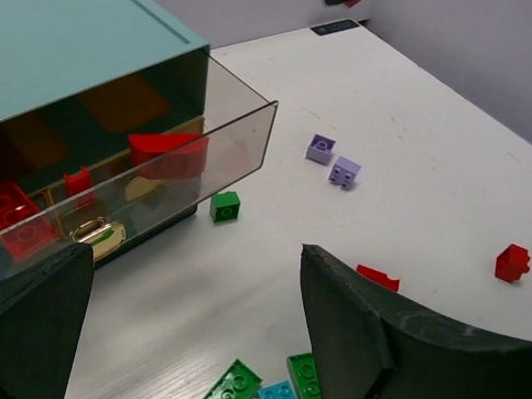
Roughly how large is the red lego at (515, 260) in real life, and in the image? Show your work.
Actual size ≈ 4.3 cm
Edges: (499, 278), (526, 250)
Apparent size = √((526 − 499)² + (278 − 250)²) = 39 px
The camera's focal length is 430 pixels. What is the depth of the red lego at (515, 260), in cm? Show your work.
Depth = focal length × actual size ÷ apparent size = 430 × 4.3 ÷ 39 = 47.4 cm
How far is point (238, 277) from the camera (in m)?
0.489
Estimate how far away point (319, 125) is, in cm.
67.0
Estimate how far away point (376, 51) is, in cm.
82.2
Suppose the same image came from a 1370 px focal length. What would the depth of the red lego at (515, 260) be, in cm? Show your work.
Depth = focal length × actual size ÷ apparent size = 1370 × 4.3 ÷ 39 = 151.1 cm
